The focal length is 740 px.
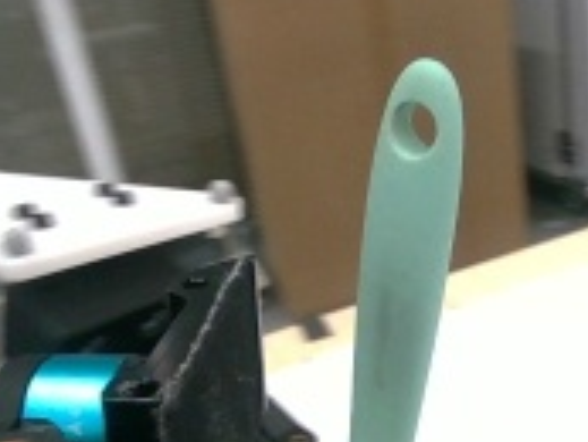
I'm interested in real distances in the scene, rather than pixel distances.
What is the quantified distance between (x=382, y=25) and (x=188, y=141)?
100.2 cm

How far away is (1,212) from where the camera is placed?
0.193 metres

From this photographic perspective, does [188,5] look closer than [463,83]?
No

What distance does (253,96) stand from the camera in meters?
1.791

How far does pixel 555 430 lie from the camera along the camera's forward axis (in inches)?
15.94

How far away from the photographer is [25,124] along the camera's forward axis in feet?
8.140

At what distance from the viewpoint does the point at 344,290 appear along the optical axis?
196.9 cm

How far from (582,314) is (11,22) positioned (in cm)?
225.0

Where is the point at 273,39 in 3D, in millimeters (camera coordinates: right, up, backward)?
(-40, 418, -1769)

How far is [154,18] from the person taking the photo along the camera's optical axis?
249.3 centimetres

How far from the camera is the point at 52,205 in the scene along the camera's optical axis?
0.199 metres

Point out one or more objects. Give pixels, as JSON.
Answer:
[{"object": "utensil", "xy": [399, 297]}]

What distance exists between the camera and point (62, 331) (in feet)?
0.600

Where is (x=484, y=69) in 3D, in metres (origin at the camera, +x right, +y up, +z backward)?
(0.495, 0.390, -1.899)

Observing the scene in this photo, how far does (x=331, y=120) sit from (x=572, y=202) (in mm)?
844

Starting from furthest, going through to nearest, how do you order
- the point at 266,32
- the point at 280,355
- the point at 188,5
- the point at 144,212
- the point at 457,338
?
the point at 188,5 > the point at 266,32 > the point at 280,355 > the point at 457,338 > the point at 144,212

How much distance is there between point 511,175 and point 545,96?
0.395 metres

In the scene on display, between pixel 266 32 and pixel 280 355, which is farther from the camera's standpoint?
pixel 266 32
